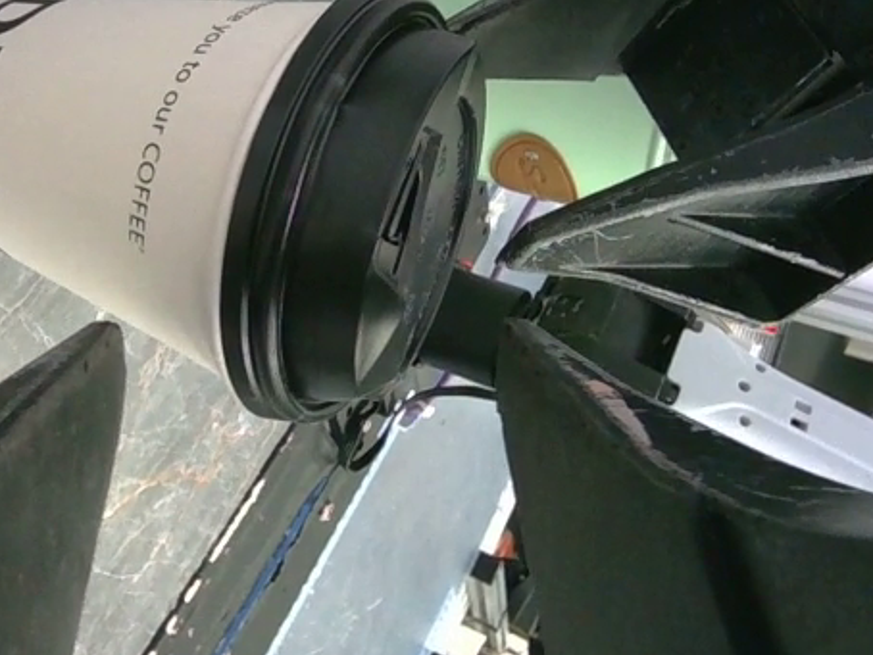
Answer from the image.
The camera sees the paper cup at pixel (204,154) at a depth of 13.9 centimeters.
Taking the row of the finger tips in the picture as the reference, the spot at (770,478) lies below it.
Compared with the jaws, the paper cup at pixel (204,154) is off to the left.
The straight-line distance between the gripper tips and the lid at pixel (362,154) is 3.5 centimeters.
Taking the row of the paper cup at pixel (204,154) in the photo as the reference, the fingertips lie below it.
